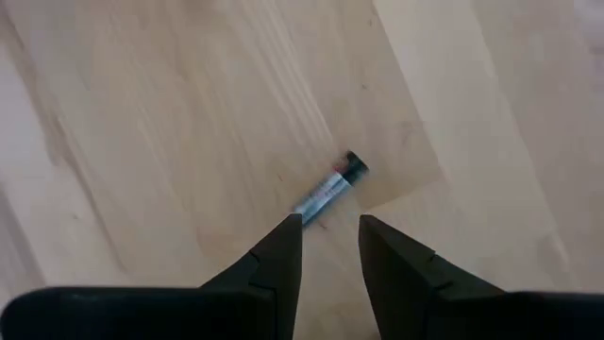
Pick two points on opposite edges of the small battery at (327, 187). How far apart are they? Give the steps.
Real size: about 1.2 cm
Edges: (321, 181), (337, 197)
Size in pixels = sqrt((337 - 321)^2 + (197 - 181)^2) = 23 px
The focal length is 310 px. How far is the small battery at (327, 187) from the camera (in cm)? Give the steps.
Depth = focal length * real size / size in pixels = 310 * 1.2 / 23 = 16.2 cm
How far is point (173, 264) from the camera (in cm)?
17.4
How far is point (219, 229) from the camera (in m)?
0.172
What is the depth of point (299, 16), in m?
0.164
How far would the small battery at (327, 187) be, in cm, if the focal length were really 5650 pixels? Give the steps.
Depth = focal length * real size / size in pixels = 5650 * 1.2 / 23 = 294.8 cm
